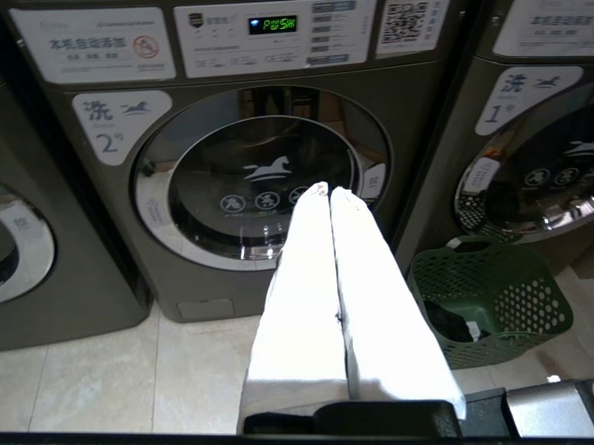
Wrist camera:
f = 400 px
Question: Estimate depth: the green laundry basket at (489, 297).
Answer: 1297 millimeters

Question: Estimate depth: the surface at (183, 29).
Answer: 555 millimeters

Question: Estimate depth: the surface at (191, 270).
Answer: 1035 millimeters

Question: Estimate depth: the surface at (245, 292).
Answer: 1164 millimeters

Question: Estimate depth: the surface at (170, 366).
Answer: 1187 millimeters

Question: Estimate depth: the surface at (471, 254).
Answer: 1142 millimeters

